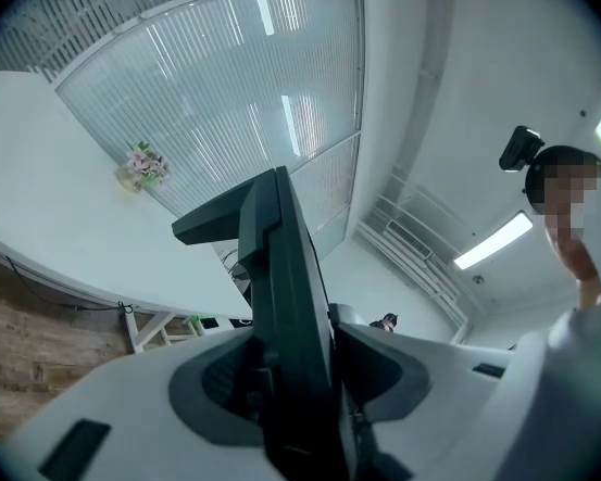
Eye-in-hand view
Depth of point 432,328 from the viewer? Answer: Close to 2547 millimeters.
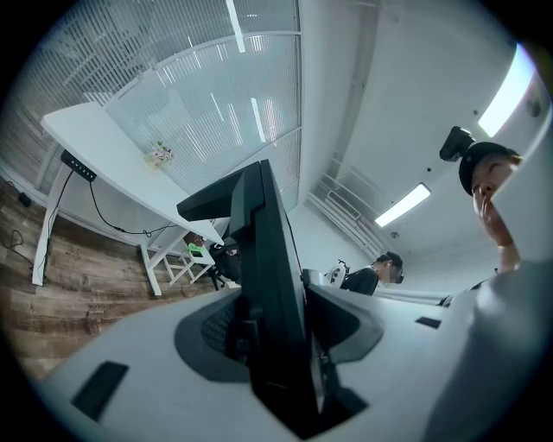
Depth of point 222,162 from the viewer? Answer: Close to 1136 millimeters.
